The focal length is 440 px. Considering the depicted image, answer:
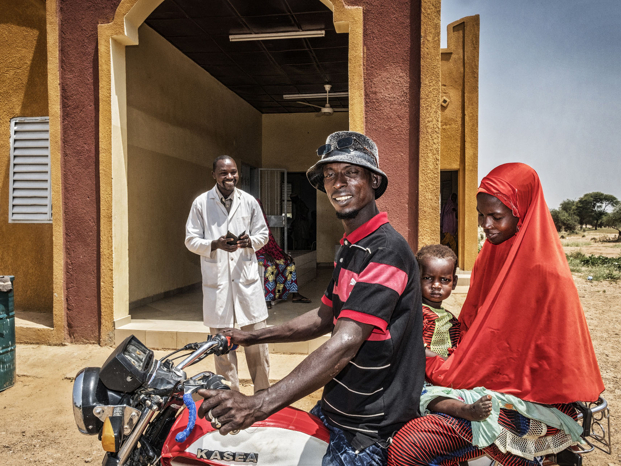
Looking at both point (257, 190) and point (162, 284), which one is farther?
point (257, 190)

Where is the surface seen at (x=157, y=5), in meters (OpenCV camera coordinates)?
(-2.03, -3.02, 5.93)

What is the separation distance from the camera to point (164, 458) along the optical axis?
1.50 m

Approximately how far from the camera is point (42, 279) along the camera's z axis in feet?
21.5

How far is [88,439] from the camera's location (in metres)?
3.67

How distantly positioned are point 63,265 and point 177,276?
3167 millimetres

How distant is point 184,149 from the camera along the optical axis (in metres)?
8.80

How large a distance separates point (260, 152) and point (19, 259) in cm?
814

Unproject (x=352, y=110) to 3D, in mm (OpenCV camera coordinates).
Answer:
(477, -1386, 5020)

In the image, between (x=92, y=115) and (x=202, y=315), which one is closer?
(x=92, y=115)

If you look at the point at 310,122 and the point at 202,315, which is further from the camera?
the point at 310,122

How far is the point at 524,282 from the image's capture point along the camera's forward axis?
1.73 metres

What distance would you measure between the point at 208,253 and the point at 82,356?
2.61 m

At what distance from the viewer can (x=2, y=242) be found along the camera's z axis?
657 centimetres

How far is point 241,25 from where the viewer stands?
278 inches

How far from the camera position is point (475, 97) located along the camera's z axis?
10411 mm

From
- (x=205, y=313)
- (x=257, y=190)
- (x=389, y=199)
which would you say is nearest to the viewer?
(x=205, y=313)

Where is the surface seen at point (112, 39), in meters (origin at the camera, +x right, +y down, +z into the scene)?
(-2.48, -2.42, 5.59)

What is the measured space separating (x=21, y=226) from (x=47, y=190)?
2.64 ft

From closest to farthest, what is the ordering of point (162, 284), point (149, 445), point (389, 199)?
point (149, 445) → point (389, 199) → point (162, 284)

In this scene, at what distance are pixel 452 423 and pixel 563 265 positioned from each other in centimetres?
75

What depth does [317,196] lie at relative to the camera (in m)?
13.9

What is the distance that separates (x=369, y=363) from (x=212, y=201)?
9.54 feet
